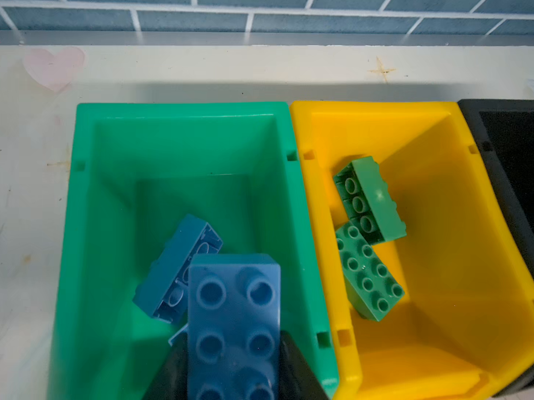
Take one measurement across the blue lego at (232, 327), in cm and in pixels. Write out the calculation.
Physical span: about 2.9 cm
Opposite edges: (188, 327), (279, 327)
Apparent span = 279 - 188 = 91 px
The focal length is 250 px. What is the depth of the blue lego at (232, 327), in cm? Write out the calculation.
Depth = focal length * physical span / apparent span = 250 * 2.9 / 91 = 8.0 cm
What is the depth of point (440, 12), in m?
0.301
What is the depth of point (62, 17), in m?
0.251
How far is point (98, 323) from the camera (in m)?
0.124
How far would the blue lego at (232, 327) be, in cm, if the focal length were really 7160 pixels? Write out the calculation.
Depth = focal length * physical span / apparent span = 7160 * 2.9 / 91 = 228.2 cm
